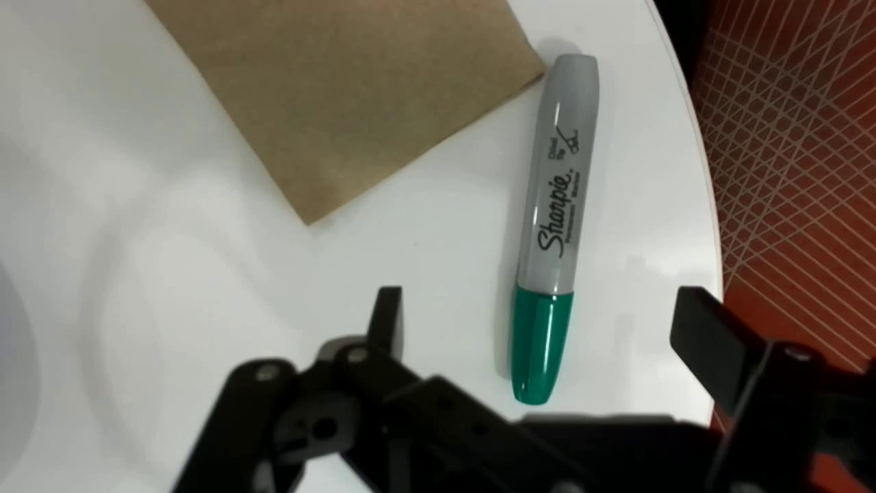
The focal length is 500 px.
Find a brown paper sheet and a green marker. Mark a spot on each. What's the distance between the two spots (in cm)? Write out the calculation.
Brown paper sheet: at (356, 103), depth ≈ 18.8 cm
Green marker: at (556, 226), depth ≈ 19.2 cm
Gap in the image plane ≈ 8.8 cm
Depth gap = 19.2 - 18.8 = 0.4 cm
Straight-line distance = sqrt(gap in the image plane^2 + depth gap^2) = sqrt(8.8^2 + 0.4^2) = 8.8 cm
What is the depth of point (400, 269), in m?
0.209
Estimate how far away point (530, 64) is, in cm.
18.3
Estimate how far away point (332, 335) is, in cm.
21.8
